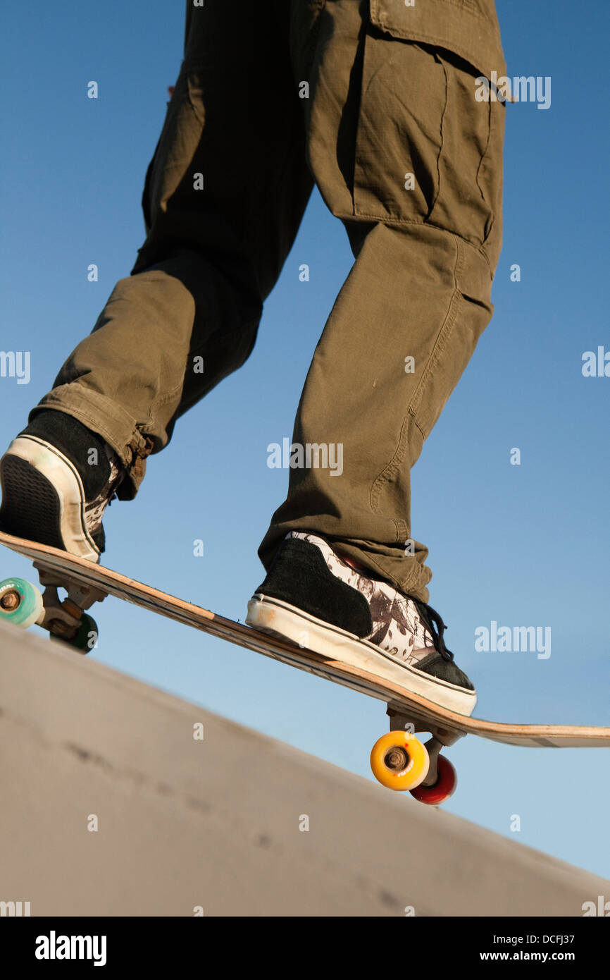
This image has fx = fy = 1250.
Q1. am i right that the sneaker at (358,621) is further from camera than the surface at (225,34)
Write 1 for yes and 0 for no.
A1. 0

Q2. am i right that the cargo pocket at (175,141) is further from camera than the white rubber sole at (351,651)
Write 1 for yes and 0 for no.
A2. 1

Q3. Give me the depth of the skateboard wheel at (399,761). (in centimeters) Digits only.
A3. 126.5

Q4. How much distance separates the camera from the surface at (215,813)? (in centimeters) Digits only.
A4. 77.3

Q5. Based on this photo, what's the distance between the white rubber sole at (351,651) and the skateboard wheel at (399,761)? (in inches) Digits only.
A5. 5.4

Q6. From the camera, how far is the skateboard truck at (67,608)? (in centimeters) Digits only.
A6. 138.9

